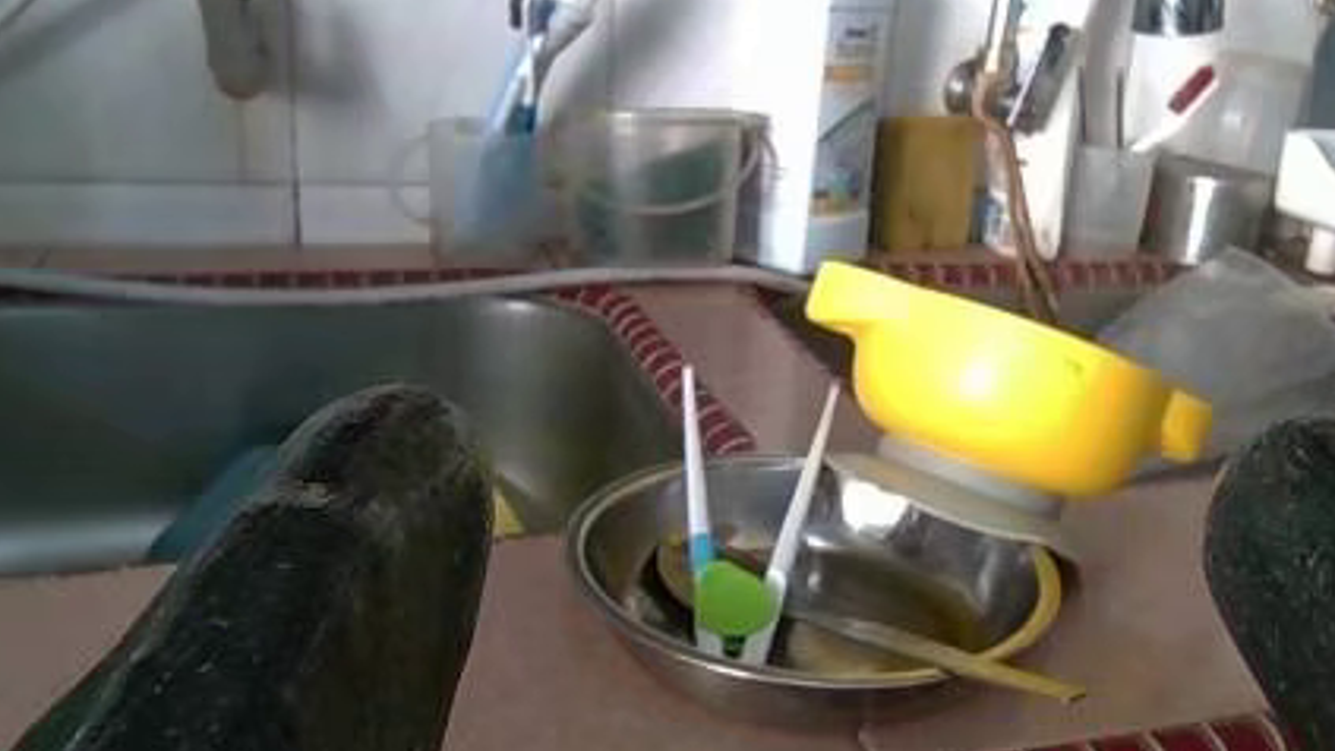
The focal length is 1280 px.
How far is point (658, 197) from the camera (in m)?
0.697
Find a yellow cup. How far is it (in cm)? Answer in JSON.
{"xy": [970, 383], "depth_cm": 38.6}
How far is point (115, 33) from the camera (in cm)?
67.6
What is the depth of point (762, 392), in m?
0.570
